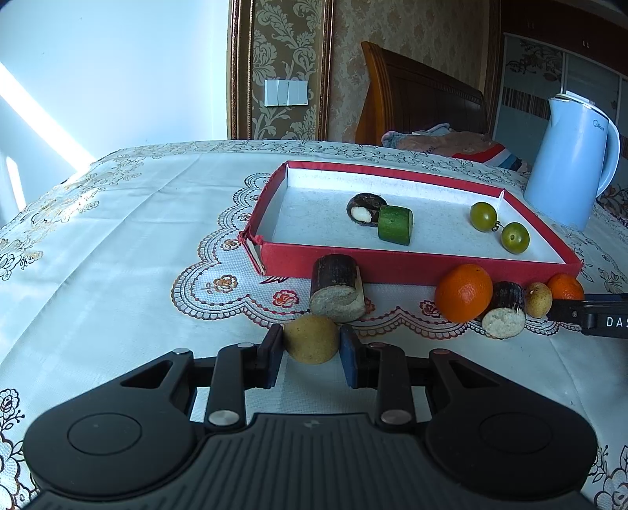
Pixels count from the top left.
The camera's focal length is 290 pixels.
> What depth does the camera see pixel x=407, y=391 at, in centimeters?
7.0 centimeters
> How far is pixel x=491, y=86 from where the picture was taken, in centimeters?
211.8 centimeters
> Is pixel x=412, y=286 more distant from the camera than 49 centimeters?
no
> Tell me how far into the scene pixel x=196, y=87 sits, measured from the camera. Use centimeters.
68.6 centimeters
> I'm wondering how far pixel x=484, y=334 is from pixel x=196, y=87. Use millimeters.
873 millimeters
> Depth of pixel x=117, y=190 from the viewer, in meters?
0.352 meters
